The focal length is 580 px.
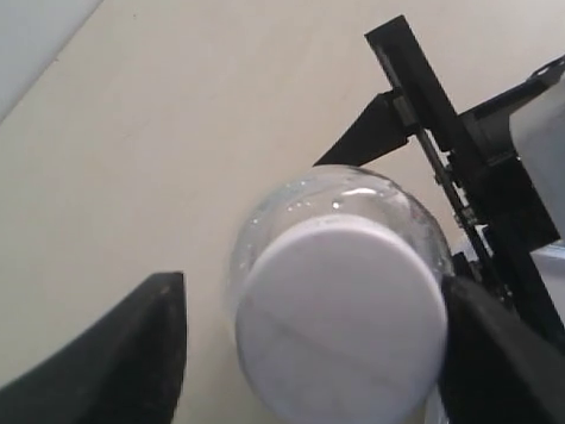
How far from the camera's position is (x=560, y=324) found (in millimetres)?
238

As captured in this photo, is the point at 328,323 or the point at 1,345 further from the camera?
the point at 1,345

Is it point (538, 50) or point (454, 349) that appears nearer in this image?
point (454, 349)

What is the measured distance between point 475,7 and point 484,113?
20.5 cm

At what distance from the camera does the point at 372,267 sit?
0.097m

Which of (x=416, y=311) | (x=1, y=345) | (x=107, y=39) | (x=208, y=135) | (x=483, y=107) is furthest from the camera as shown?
(x=107, y=39)

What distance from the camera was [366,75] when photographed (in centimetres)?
38.7

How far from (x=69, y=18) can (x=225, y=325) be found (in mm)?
249

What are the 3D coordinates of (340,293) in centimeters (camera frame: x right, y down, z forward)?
(1.0, 1.3, 9.8)

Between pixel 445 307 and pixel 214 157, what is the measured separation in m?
0.292

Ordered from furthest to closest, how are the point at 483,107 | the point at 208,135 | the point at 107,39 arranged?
1. the point at 107,39
2. the point at 208,135
3. the point at 483,107

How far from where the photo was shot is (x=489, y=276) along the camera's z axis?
243 millimetres

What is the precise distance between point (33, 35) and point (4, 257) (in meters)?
0.149

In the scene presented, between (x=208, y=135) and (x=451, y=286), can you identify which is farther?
(x=208, y=135)

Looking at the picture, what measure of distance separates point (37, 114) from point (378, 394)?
373 millimetres

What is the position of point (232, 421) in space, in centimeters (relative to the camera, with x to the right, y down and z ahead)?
(-2.6, 10.8, 31.8)

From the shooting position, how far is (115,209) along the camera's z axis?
374 mm

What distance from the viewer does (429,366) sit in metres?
0.099

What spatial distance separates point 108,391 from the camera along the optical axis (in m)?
0.082

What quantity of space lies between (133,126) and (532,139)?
288 millimetres

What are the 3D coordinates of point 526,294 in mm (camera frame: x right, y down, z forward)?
(98, 33, 237)

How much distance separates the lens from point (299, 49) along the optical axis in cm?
40.3

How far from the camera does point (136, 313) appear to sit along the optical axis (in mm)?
99
